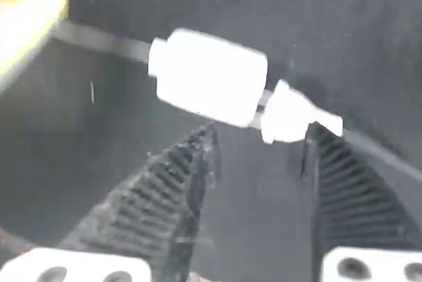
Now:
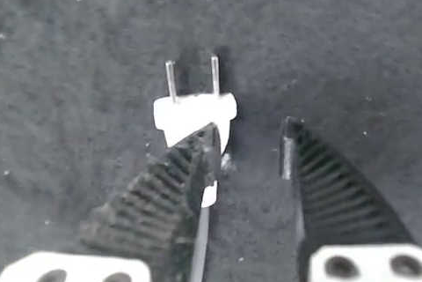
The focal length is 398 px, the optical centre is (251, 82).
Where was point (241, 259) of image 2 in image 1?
hidden
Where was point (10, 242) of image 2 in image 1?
[235, 183]
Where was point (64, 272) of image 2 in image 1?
on the gripper
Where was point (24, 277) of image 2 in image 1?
on the gripper
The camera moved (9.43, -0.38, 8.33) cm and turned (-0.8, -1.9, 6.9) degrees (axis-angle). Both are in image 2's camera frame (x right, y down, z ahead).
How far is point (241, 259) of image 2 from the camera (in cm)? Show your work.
In image 1: hidden, so can't triangulate
Estimated depth: about 14.8 cm
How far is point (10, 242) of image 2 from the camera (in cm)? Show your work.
In image 1: (235, 183)
Lens distortion: small
With the camera's turn undone = (235, 183) rotated by (0.8, 1.9, -6.9) degrees = (260, 177)
Parallax in x = 260 - 10 = 250 px
Pixels from centre = 260 - 251 = 9 px
Depth = (focal length * move right - pixels from centre * move ahead) / parallax = (398 * 9.43 - 9 * 8.33) / 250 = (3753.14 - 74.97) / 250 = 3678.17 / 250 = 14.7 cm
